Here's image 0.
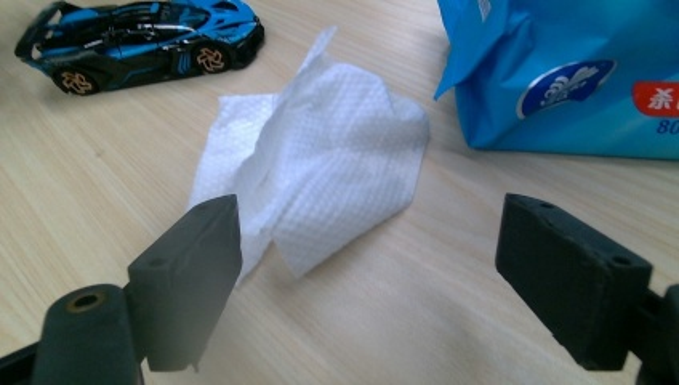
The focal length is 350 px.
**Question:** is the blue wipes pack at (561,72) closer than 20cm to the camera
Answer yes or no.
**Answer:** yes

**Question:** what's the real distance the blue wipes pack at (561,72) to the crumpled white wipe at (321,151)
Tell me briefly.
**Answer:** Around 10.4cm, point to point.

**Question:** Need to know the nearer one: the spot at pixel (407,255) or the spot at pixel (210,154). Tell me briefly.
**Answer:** The closer one is the spot at pixel (407,255).

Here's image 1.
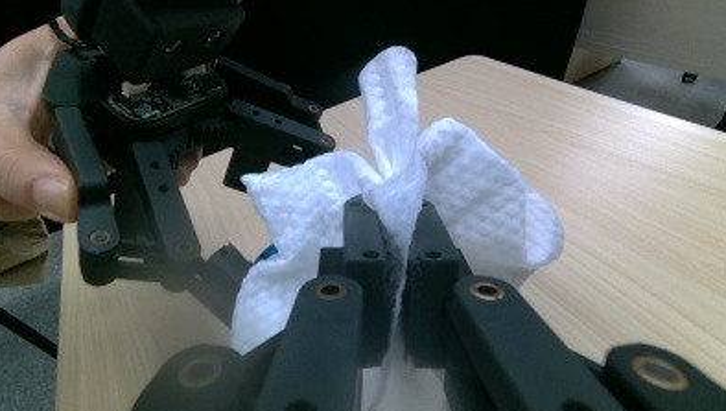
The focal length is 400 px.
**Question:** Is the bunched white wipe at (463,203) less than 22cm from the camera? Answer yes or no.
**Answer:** yes

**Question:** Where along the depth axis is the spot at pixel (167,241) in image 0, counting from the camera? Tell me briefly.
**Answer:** 7.1cm, roughly.

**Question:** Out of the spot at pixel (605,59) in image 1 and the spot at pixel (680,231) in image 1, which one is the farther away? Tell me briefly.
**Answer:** the spot at pixel (605,59) in image 1

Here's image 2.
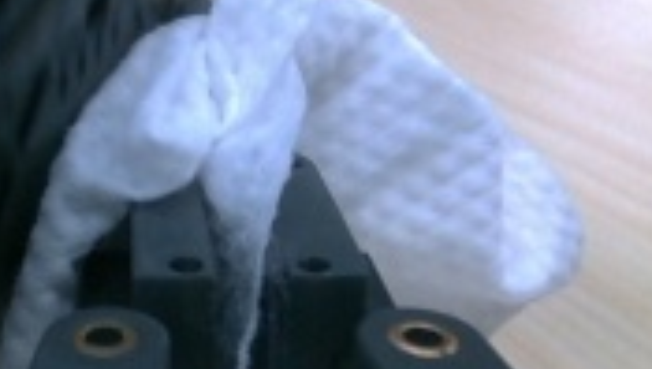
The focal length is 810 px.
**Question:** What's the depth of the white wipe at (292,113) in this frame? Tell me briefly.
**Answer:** Somewhere near 9.2cm.

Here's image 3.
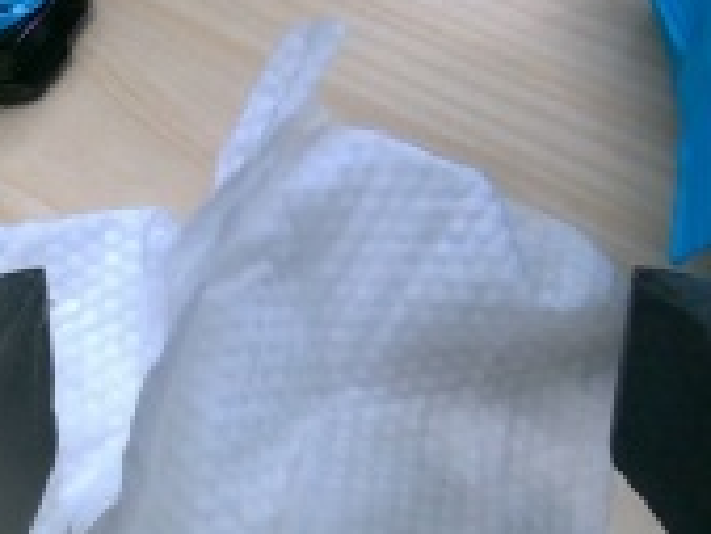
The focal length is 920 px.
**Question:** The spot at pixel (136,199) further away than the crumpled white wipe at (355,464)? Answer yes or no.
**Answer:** yes

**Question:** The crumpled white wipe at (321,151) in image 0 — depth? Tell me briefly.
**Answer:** 16.8cm.

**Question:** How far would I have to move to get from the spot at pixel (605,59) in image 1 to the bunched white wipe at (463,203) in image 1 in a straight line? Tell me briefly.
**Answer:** Straight line: 213.9cm.

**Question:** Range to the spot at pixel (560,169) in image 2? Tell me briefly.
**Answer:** Looks like 28.8cm.

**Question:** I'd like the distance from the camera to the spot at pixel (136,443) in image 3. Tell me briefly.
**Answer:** Roughly 12.2cm.

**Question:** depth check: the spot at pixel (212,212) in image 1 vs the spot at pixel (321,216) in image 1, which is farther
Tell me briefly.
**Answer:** The spot at pixel (212,212) in image 1 is farther.

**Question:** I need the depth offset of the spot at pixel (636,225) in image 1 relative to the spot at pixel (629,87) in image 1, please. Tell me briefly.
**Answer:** Approximately -138.7cm.

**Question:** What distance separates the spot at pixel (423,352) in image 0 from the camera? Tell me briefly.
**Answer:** Approximately 12.5cm.

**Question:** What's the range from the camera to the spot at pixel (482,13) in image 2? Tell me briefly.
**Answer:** It's about 35.7cm away.

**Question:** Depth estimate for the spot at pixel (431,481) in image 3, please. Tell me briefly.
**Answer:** Around 14.0cm.

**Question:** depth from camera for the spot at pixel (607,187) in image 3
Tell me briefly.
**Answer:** Its depth is about 18.1cm.

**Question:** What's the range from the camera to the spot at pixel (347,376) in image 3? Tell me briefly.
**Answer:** It's about 14.8cm away.

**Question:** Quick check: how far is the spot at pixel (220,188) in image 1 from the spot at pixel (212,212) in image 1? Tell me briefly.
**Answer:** The distance is about 4.1cm.

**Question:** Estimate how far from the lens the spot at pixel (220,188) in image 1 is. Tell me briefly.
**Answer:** Looks like 43.5cm.

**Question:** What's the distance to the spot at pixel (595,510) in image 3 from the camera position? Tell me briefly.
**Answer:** I'd estimate 14.3cm.

